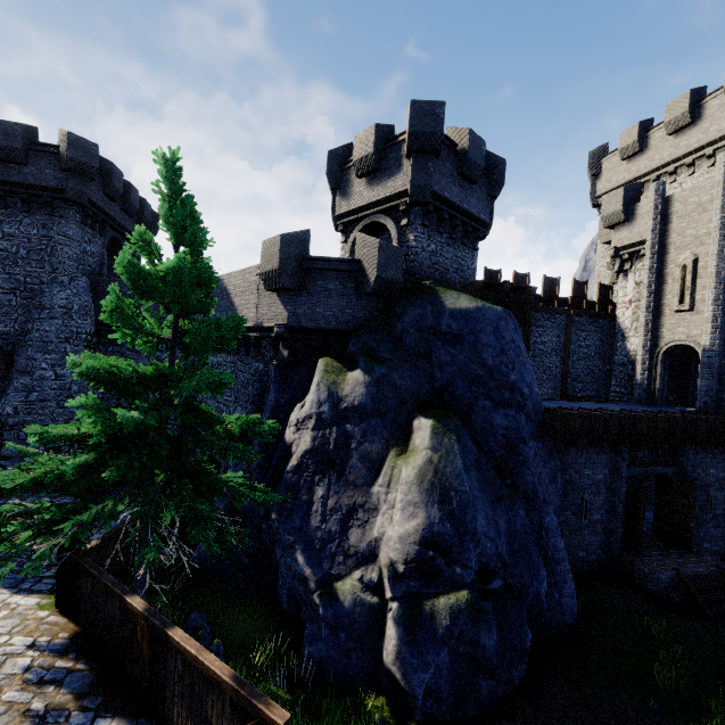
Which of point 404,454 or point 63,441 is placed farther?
point 404,454

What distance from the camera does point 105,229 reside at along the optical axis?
2227 centimetres

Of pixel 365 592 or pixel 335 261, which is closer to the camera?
pixel 365 592

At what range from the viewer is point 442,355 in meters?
12.3

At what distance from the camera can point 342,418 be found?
35.8 ft

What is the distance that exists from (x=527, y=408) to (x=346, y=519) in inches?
282

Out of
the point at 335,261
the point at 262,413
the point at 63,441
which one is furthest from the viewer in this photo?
the point at 262,413

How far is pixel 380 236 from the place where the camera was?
19084 millimetres

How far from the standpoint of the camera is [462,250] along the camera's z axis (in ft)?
56.6

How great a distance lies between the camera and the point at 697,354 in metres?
18.5

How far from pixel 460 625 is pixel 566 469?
24.2ft

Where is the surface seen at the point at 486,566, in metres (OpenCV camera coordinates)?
(3.03, 4.98, 8.91)

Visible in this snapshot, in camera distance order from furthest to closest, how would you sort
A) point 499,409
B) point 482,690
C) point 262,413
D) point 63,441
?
point 262,413
point 499,409
point 482,690
point 63,441

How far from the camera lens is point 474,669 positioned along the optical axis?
26.2 feet

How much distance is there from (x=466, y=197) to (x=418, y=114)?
13.4 feet

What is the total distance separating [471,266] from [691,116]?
16293 millimetres

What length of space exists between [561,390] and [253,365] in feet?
56.2

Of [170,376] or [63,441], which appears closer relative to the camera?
[63,441]

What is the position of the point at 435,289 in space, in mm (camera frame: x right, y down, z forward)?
(2852, -2854, 14257)

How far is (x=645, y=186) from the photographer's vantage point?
23617 millimetres

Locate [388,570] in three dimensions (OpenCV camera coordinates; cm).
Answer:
(64, 507, 888)

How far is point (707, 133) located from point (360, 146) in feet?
64.4

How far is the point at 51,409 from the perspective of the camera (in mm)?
18059
